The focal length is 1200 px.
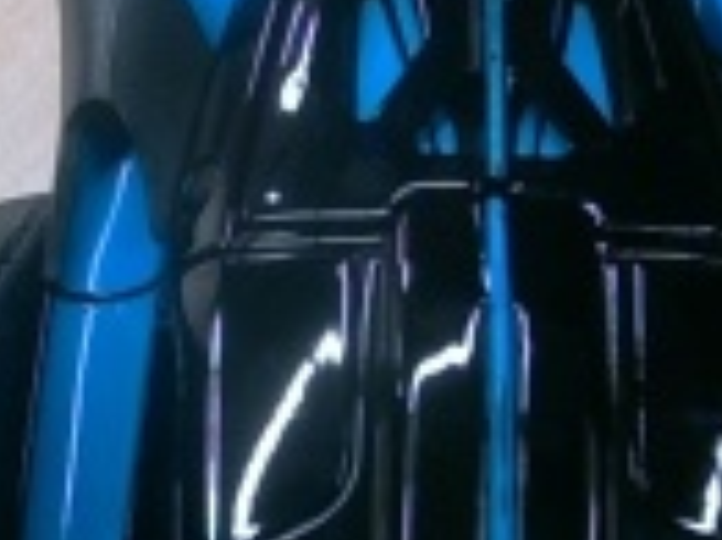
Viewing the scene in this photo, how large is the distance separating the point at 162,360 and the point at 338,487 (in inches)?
0.56

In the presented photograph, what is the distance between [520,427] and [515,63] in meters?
0.025

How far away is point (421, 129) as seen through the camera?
8.0 centimetres

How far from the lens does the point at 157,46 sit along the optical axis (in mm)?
82

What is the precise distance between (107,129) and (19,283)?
0.012 metres

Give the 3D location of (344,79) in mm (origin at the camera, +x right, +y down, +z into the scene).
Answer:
(-1, -13, 82)

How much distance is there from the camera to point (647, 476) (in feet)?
0.248

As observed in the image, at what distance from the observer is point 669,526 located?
76 mm

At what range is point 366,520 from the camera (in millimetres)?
74

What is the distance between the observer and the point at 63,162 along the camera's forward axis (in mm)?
83

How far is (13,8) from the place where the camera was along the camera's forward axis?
0.119 m

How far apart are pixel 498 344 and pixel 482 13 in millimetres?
23

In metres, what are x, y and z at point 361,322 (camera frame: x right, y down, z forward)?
(0.000, 0.003, 0.076)

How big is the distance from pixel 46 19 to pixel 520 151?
0.200 ft

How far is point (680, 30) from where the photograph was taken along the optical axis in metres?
0.083

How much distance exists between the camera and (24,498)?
0.250 ft

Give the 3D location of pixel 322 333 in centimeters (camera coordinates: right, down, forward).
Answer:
(-0.2, 0.4, 7.7)
